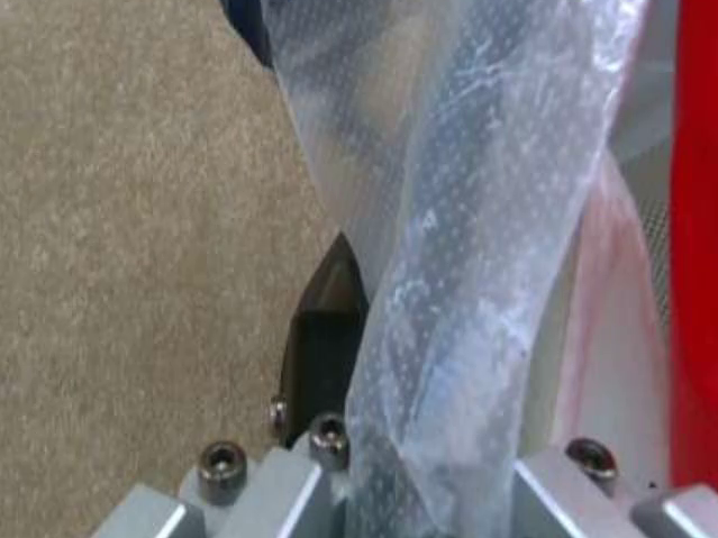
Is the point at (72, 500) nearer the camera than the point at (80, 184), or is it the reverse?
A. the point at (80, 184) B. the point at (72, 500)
B.
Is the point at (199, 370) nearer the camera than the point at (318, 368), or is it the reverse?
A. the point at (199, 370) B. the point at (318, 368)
B.
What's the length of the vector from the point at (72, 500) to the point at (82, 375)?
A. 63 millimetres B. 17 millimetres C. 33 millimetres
A.
